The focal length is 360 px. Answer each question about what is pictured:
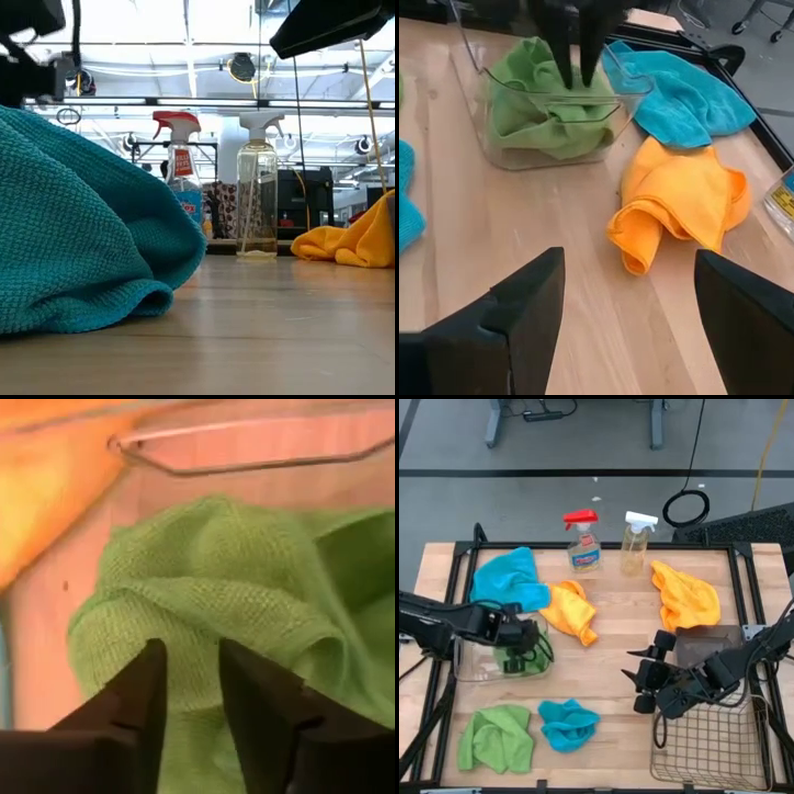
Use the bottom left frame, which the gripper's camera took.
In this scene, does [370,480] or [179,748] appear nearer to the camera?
[179,748]

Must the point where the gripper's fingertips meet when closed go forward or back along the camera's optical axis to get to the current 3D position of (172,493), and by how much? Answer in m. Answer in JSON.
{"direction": "forward", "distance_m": 0.069}

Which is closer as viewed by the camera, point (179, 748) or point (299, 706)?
point (299, 706)

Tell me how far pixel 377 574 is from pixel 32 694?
178 mm

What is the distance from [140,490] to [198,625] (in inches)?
3.98

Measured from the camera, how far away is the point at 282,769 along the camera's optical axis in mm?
66

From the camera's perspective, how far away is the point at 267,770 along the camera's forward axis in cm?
7.3

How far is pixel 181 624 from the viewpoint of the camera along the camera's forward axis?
10.9 cm

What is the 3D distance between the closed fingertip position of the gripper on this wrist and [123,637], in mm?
23

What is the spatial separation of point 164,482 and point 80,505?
0.144 ft

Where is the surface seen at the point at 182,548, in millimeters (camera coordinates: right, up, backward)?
(-5, 16, -123)

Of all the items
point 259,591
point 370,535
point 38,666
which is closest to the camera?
point 259,591

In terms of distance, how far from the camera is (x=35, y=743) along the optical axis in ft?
0.109

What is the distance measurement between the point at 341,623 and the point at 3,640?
17.2cm

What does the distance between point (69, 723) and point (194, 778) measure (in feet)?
0.237

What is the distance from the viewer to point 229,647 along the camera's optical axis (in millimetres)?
100

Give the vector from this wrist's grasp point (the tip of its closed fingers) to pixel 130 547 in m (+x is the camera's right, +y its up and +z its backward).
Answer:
(-0.021, 0.037, -0.008)

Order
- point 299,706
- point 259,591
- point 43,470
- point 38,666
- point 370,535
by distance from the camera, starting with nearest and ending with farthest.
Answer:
point 299,706, point 259,591, point 370,535, point 43,470, point 38,666

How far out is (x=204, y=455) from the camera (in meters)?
0.177

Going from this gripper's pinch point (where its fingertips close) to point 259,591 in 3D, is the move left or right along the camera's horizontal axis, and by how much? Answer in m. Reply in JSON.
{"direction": "right", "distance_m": 0.020}

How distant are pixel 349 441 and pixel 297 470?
0.025m

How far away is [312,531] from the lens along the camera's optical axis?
129 millimetres

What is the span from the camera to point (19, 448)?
0.500 ft

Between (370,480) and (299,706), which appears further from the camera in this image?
(370,480)

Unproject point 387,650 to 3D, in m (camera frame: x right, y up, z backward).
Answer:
(0.069, -0.020, -0.138)

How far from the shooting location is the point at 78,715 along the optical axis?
61 mm

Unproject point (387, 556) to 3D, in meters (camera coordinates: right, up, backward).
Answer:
(0.067, 0.014, -0.135)
